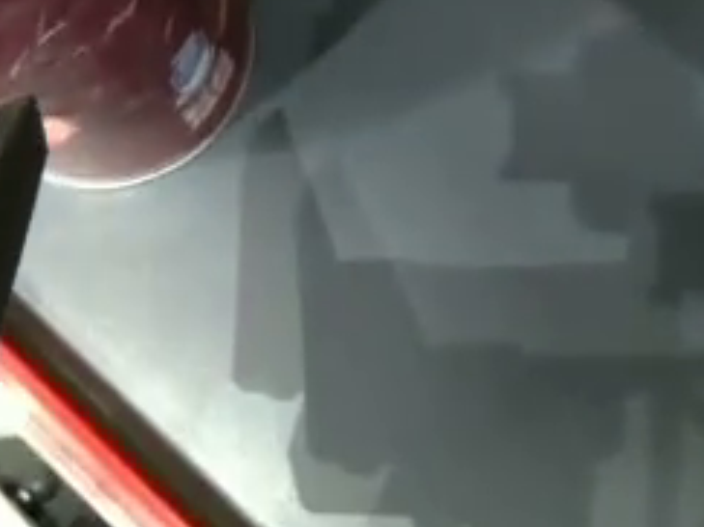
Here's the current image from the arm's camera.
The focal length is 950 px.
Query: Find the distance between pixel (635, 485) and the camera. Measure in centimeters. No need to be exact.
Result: 22 centimeters
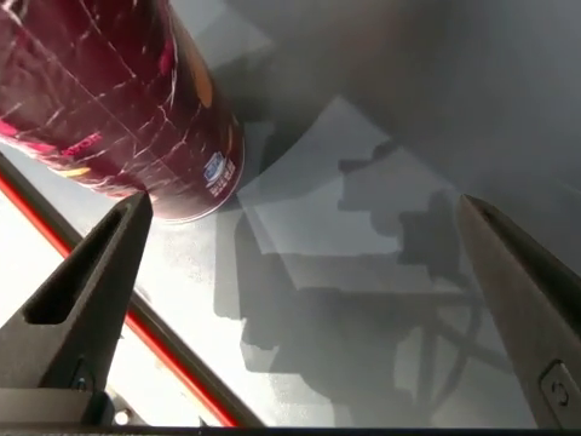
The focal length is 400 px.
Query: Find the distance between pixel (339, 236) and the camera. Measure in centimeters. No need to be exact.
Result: 20 centimeters
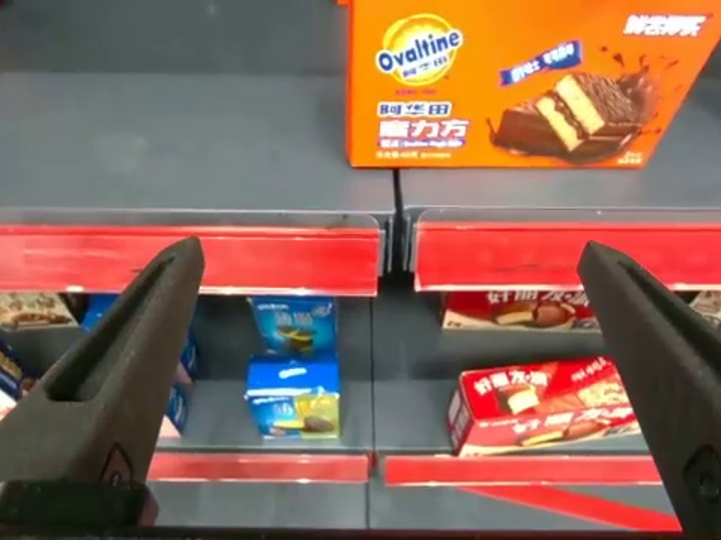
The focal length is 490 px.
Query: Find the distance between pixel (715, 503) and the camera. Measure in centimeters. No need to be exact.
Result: 8 centimeters
